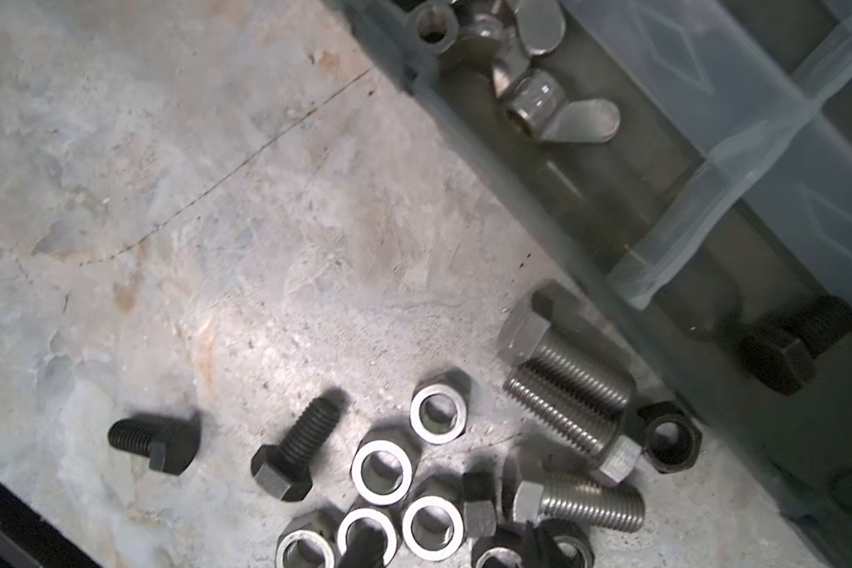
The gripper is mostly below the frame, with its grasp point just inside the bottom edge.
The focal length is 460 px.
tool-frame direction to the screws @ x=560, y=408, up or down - down
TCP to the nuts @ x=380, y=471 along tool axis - 7.0 centimeters
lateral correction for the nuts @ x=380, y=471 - left
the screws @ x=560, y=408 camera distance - 16.4 centimeters
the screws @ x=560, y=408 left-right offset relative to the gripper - 4.2 centimeters to the right
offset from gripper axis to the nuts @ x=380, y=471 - 2.4 centimeters to the left, 5.3 centimeters down
